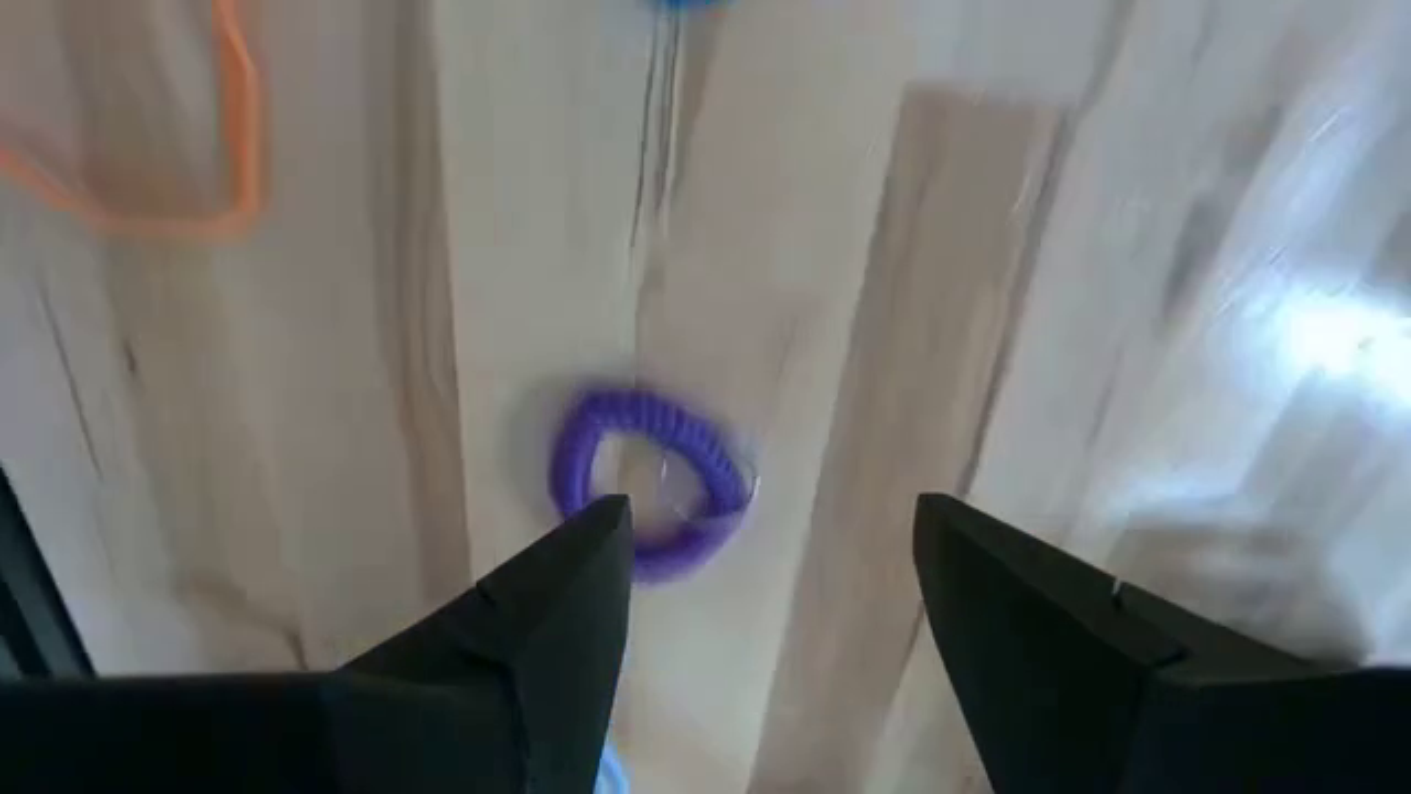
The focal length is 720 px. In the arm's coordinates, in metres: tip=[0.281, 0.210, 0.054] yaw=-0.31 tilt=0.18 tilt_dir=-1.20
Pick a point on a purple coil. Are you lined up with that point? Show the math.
Purple coil: at (633, 411)
Going straight down, the gripper lands at: (735, 346)
Offset right in the image ≈ -0.024 m
Offset up in the image ≈ -0.014 m
Image right, in the arm's axes = (cos(yaw), sin(yaw)) = (cos(-0.31), sin(-0.31)) = (0.952, -0.305)
Image up, in the arm's axes = (-sin(yaw), cos(yaw)) = (0.305, 0.952)
Move = offset right × image right + offset up × image up = -0.024 × (0.952, -0.305) + (-0.014) × (0.305, 0.952) = (-0.027, -0.006) m
Goal = tip + move = (0.281, 0.210) + (-0.027, -0.006) = (0.254, 0.204) m
Length of the move = √((-0.027)² + (-0.006)²) = 0.028 m
Lined up (within 0.02 m)? 0.028 ≥ 0.02, so no
